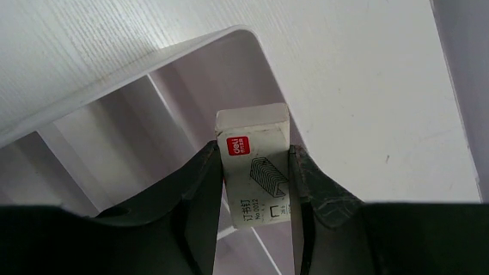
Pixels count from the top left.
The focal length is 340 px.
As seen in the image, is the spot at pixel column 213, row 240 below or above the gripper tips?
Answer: Below.
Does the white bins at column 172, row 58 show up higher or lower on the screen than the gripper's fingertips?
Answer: Higher.
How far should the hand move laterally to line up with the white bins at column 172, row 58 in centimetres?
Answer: 3.8 centimetres left.
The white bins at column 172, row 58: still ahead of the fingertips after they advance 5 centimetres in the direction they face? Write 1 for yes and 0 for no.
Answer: 0
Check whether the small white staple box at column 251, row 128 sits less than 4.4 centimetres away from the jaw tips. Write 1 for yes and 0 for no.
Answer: 1
